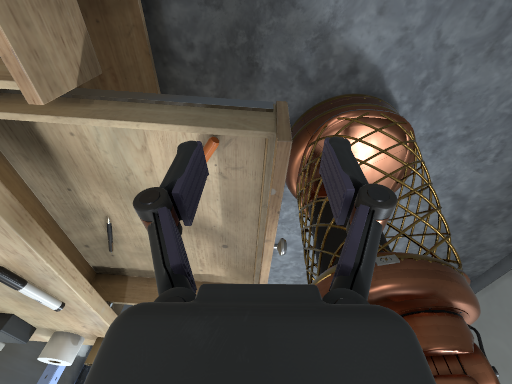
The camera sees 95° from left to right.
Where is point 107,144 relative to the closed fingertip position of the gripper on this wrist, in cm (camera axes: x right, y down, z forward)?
(-24.1, -6.1, 24.1)

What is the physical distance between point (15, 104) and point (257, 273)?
0.441 m

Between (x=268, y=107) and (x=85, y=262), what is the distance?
2.068ft

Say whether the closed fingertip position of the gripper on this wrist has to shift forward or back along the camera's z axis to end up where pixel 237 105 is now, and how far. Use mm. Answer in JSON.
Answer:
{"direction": "forward", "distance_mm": 169}

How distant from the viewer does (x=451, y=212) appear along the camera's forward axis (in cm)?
140.6

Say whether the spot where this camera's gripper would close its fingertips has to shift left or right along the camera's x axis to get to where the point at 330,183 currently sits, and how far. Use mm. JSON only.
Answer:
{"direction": "right", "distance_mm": 35}

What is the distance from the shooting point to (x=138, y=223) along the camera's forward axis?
50.6cm

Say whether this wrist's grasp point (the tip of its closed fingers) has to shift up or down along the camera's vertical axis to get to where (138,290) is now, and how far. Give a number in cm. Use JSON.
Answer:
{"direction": "down", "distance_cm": 28.0}

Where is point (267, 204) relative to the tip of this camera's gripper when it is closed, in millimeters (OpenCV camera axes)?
(13, 33, 208)

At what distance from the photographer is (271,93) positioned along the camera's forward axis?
100.1 cm

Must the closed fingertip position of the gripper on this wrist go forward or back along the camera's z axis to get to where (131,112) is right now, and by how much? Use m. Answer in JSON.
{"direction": "forward", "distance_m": 0.149}

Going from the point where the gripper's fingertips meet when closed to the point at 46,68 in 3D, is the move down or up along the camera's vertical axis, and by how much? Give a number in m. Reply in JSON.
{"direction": "up", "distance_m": 0.107}

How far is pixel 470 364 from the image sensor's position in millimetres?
419

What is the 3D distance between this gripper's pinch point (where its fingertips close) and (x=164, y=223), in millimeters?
65

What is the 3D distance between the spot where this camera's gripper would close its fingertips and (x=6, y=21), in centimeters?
25.2

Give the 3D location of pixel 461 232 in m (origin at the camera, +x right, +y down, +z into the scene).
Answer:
(1.322, 0.261, 1.519)

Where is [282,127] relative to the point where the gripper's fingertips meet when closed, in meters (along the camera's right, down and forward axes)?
(0.026, -0.058, 0.132)

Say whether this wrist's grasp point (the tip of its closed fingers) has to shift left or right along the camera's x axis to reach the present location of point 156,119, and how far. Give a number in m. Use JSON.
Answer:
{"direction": "left", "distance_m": 0.120}

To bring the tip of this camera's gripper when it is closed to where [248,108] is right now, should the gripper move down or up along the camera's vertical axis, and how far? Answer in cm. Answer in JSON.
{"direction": "up", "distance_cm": 9.2}

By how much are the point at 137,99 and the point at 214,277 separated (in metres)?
0.492
